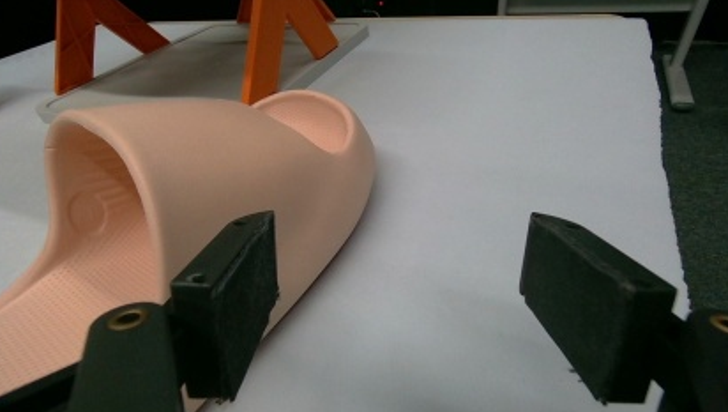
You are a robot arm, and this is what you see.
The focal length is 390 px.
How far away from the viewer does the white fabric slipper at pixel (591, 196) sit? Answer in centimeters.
Not visible.
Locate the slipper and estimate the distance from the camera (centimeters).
(191, 188), 12.3 cm
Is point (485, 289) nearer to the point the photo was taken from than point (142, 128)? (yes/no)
No.
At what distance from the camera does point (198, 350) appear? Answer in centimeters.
6.6 cm.
